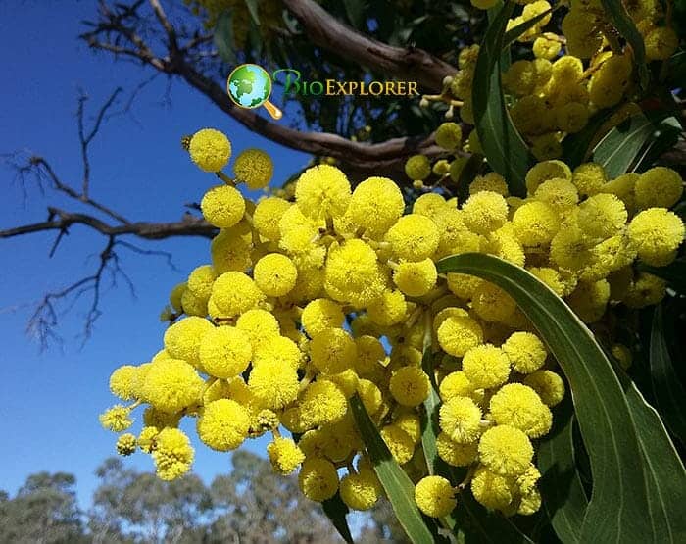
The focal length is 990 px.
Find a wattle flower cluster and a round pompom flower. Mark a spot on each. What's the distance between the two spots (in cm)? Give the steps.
Wattle flower cluster: at (379, 315), depth ≈ 15.9 cm
Round pompom flower: at (353, 273), depth ≈ 14.7 cm
Gap in the image plane ≈ 0.8 cm
Depth gap = 15.9 - 14.7 = 1.2 cm
Total distance = √(gap in the image plane² + depth gap²) = √(0.8² + 1.2²) = 1.4 cm
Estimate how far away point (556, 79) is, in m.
0.203
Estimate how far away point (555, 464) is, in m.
0.171
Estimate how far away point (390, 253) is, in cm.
15.3
